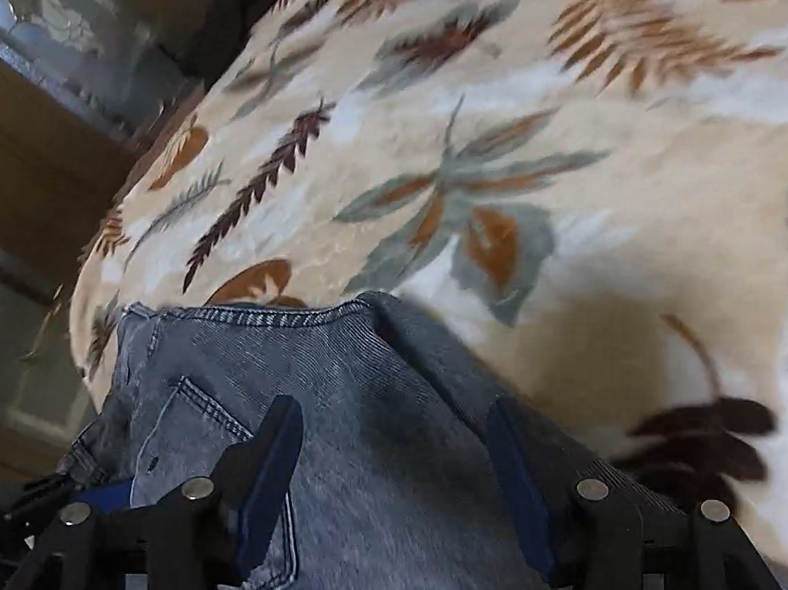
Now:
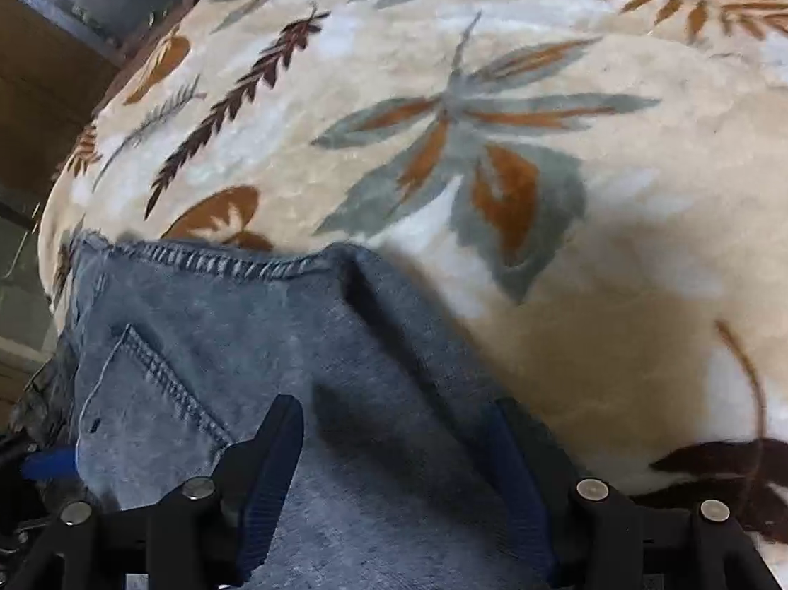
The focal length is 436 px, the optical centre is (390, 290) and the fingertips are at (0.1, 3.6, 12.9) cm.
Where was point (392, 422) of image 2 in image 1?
[417, 424]
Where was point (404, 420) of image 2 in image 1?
[427, 423]
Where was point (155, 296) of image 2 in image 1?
[209, 349]
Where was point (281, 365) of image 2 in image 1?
[325, 391]
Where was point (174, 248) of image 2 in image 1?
[225, 309]
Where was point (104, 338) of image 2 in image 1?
[160, 389]
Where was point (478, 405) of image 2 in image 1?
[485, 405]
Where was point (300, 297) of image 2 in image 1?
[339, 335]
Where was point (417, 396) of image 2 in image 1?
[437, 402]
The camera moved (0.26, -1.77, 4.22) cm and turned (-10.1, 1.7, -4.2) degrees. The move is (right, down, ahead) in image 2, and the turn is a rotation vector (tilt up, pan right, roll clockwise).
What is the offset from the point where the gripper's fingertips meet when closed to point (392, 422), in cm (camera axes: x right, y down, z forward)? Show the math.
In image 1: (417, 424)
Lens distortion: small
With the camera's turn undone = (417, 424) rotated by (10.1, -1.7, 4.2) degrees = (396, 344)
Parallax in y = 344 - 422 = -78 px
Pixels from centre = 344 - 290 = 54 px
Depth = (focal length * move down - pixels from centre * move ahead) / parallax = (436 * (-1.77) - 54 * 4.22) / (-78) = (-771.72 - 227.88) / (-78) = -999.6 / (-78) = 12.8 cm
Right of the camera = (x - centre x) * depth / focal length = (392 - 390) * 12.8 / 436 = 0.1 cm
Down from the camera = (y - centre y) * depth / focal length = (422 - 290) * 12.8 / 436 = 3.9 cm
From the fingertips = (right, down, depth) - fingertips = (0.1, 3.9, 12.8) - (0.1, 3.6, 12.9) = (0.0, 0.3, -0.1) cm
Between the fingers? yes
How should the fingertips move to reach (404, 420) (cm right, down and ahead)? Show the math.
In image 1: (427, 423)
Lens distortion: small
With the camera's turn undone = (427, 423) rotated by (10.1, -1.7, 4.2) degrees = (406, 344)
Parallax in y = 344 - 420 = -76 px
Pixels from centre = 344 - 290 = 54 px
Depth = (focal length * move down - pixels from centre * move ahead) / parallax = (436 * (-1.77) - 54 * 4.22) / (-76) = (-771.72 - 227.88) / (-76) = -999.6 / (-76) = 13.2 cm
Right of the camera: about 0.5 cm
Down from the camera: about 4.1 cm
From the fingertips = (right, down, depth) - fingertips = (0.5, 4.1, 13.2) - (0.1, 3.6, 12.9) = (0.4, 0.5, 0.3) cm
Between the fingers? yes
